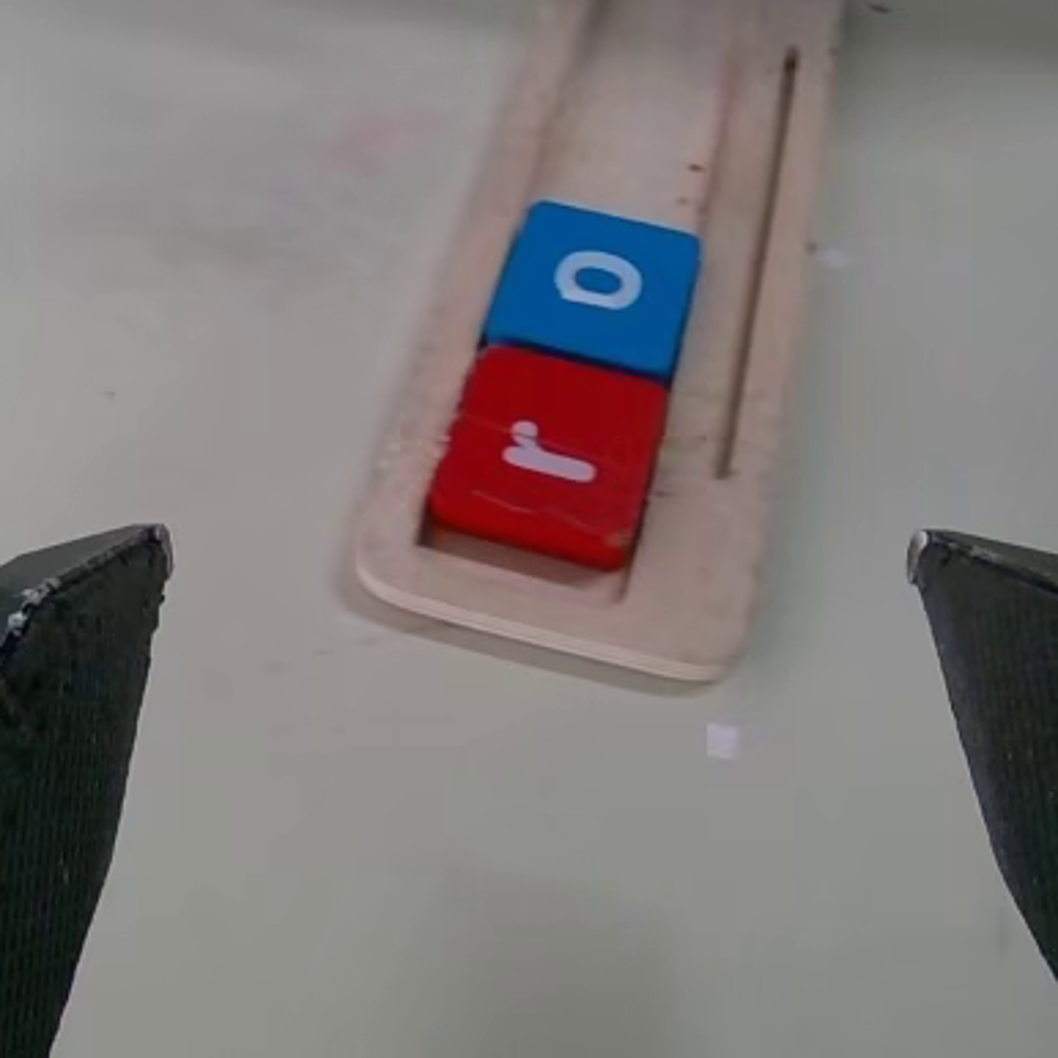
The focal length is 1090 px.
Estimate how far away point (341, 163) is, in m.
0.203
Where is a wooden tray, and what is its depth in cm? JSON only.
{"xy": [672, 89], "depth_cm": 21.1}
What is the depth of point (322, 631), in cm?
15.7
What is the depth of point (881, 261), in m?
0.192
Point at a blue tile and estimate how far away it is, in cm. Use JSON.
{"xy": [593, 286], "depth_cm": 17.9}
